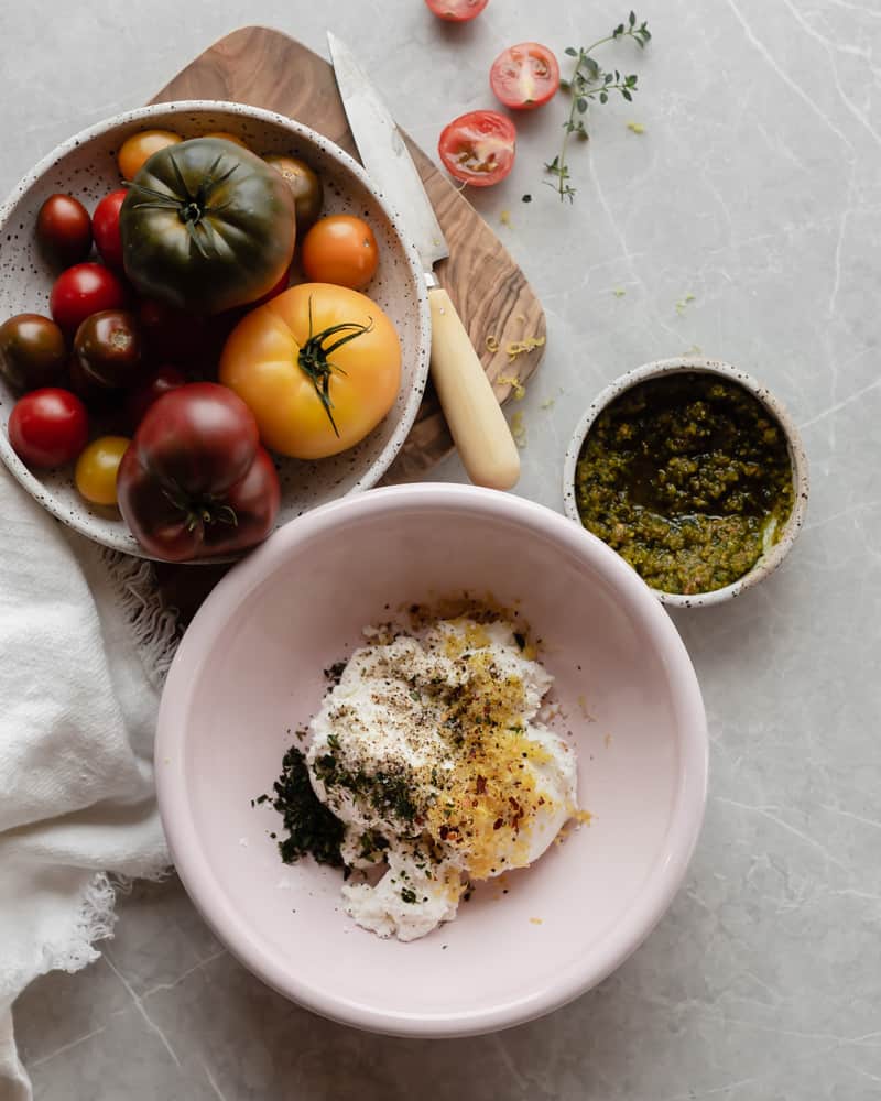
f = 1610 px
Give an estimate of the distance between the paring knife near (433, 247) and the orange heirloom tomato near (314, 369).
They're about 10.2 cm apart.
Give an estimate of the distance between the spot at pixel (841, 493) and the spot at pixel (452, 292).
They're about 21.3 cm apart.
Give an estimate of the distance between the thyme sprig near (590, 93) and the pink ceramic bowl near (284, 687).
They're about 32.2 cm apart.
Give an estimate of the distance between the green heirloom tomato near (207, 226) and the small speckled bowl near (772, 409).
They're about 27.2 cm apart.
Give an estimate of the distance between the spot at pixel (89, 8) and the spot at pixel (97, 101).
They're about 4.5 cm apart.
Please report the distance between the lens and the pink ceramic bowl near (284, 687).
That's 74.5 cm.
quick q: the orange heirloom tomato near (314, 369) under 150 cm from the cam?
Yes
